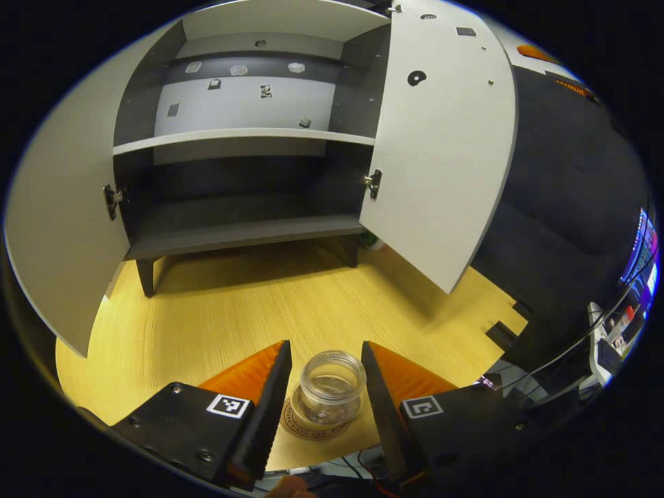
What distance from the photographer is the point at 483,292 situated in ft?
1.438

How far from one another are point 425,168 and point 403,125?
0.312ft

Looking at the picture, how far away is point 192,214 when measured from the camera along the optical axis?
381 mm

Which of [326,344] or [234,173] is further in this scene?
[234,173]

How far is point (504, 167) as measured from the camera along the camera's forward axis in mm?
163

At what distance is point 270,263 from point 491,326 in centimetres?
49.4

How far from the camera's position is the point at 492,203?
187 millimetres

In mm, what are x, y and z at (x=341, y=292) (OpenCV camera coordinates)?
(17, 91, 401)

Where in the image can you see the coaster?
[301,430]

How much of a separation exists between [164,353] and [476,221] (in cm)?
46.1

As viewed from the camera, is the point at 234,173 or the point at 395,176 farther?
the point at 234,173

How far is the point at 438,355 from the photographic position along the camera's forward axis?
28.6 centimetres

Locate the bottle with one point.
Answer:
(332, 387)

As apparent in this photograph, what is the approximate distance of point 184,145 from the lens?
1.294 feet

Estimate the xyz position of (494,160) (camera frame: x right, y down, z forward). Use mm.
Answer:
(175, -108, 171)

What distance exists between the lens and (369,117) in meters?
0.380

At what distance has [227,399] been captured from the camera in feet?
0.194

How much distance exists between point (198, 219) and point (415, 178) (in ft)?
1.259

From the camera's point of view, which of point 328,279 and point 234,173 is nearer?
point 328,279
